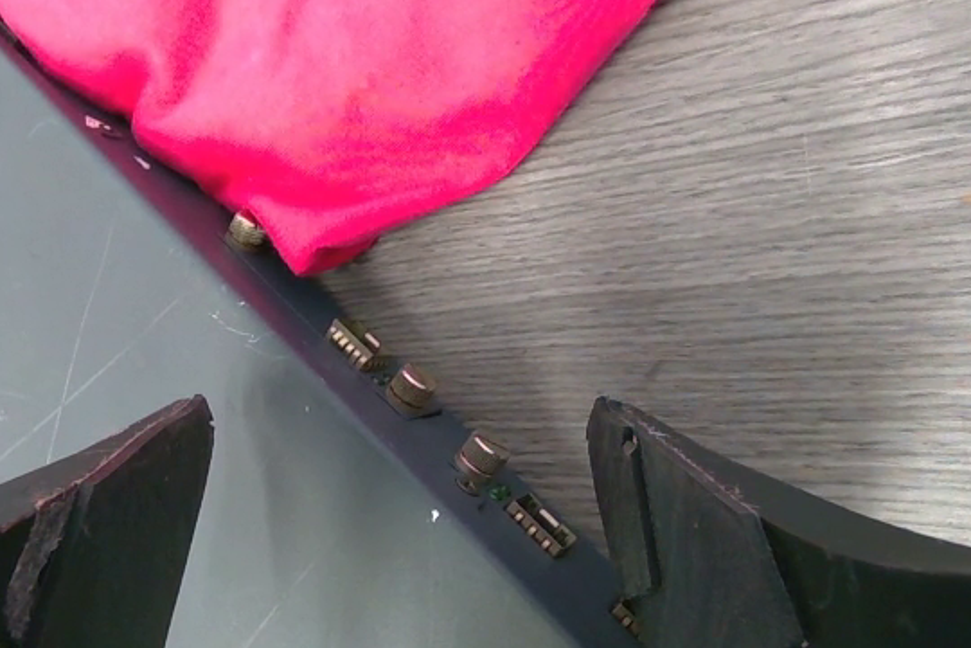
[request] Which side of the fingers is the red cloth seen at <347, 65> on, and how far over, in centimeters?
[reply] left by 1.4 cm
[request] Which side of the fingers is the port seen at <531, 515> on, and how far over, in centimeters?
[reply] right by 2.9 cm
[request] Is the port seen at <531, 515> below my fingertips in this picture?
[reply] yes
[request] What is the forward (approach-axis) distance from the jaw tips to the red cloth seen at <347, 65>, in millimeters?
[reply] about 88 mm
